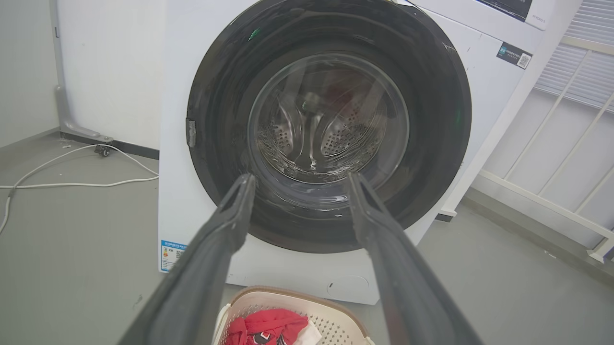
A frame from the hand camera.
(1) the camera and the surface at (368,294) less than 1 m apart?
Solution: yes
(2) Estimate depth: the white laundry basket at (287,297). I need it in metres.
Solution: Roughly 0.515 m.
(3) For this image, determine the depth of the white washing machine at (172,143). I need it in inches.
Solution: Roughly 17.3 in from the viewpoint.
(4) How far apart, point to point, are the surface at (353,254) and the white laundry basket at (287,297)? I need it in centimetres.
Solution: Just about 18.4 cm.
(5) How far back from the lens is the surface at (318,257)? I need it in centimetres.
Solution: I'd estimate 58.3 cm.
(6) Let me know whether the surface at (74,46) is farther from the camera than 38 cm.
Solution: yes
